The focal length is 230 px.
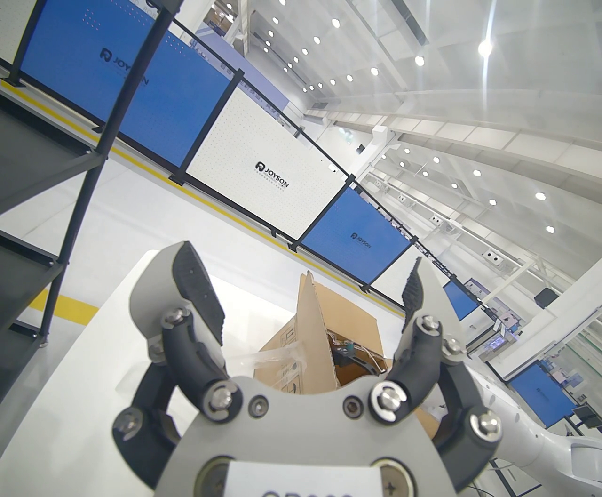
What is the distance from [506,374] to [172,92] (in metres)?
8.723

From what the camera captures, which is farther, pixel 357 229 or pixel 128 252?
pixel 357 229

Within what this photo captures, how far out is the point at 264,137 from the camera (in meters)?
2.175

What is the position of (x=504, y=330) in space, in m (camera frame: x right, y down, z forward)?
(4.666, 1.930, 5.054)

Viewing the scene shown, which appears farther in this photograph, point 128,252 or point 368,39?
point 368,39

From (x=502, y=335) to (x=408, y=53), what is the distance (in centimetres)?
768.1

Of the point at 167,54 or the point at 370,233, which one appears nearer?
the point at 167,54

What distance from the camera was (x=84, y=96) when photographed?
168.0cm

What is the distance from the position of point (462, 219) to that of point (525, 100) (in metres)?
3.669

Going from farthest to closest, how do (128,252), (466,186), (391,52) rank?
1. (466,186)
2. (391,52)
3. (128,252)

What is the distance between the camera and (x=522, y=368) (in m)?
5.467

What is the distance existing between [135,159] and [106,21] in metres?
1.026

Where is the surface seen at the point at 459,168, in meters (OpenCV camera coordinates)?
(4.776, -2.517, 6.893)

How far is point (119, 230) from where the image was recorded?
4.349ft

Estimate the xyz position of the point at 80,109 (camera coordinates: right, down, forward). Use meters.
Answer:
(-1.910, -1.171, 1.726)

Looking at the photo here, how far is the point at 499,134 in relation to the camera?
5.709 m

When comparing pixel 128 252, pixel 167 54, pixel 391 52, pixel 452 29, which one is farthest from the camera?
pixel 391 52

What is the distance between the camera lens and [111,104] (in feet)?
5.789

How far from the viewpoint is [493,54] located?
4498 millimetres

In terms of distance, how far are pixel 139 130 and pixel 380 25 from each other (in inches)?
268.68

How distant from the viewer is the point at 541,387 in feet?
17.010

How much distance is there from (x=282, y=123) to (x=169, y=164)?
1183mm

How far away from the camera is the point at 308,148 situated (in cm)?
232.2
